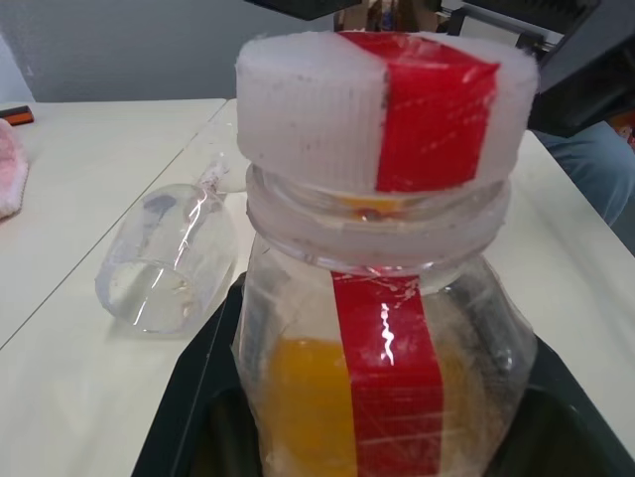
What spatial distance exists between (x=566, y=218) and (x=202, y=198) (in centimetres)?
27.9

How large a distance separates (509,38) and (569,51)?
0.115 feet

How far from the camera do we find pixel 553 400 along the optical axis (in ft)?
0.195

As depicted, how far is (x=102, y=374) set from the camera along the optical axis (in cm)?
21.8

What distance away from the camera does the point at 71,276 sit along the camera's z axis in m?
0.287

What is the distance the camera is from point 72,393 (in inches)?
8.24

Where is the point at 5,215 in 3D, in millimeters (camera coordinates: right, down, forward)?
(-288, -23, 357)

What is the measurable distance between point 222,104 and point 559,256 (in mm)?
486

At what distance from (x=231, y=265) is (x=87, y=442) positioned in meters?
0.132

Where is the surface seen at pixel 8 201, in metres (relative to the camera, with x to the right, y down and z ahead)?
(-0.295, -0.037, 0.369)

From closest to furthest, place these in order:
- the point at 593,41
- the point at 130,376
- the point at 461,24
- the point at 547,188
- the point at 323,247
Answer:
1. the point at 323,247
2. the point at 593,41
3. the point at 461,24
4. the point at 130,376
5. the point at 547,188

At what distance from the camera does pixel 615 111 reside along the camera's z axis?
8.3cm

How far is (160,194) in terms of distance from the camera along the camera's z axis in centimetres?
26.3

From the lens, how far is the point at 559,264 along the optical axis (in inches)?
10.51

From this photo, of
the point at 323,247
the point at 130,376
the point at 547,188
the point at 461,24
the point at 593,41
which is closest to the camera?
the point at 323,247

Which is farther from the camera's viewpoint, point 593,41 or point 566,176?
point 566,176

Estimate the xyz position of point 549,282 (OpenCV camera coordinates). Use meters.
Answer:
(0.151, 0.028, 0.254)

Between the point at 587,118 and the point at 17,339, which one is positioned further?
the point at 17,339

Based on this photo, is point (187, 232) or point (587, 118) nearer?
point (587, 118)

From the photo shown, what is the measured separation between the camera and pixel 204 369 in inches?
2.45

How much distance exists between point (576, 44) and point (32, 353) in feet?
0.963

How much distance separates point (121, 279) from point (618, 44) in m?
0.277

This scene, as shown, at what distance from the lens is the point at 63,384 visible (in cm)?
21.4
